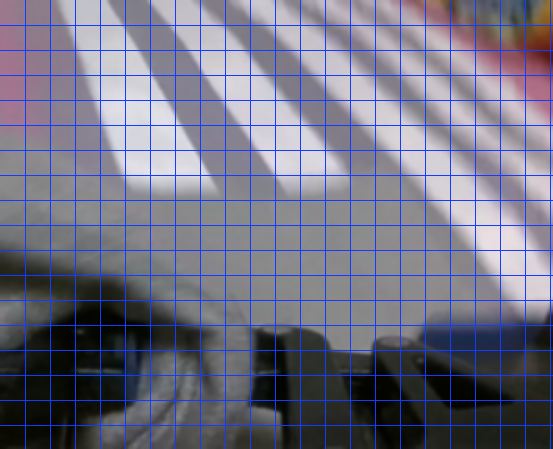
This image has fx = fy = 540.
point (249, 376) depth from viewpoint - 107 millimetres
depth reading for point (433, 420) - 76 millimetres
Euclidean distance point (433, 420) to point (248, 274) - 178 millimetres
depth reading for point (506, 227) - 322 millimetres
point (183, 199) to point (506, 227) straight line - 199 millimetres
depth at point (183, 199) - 291 millimetres
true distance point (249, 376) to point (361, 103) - 340 millimetres
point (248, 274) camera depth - 250 millimetres
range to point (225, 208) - 289 millimetres
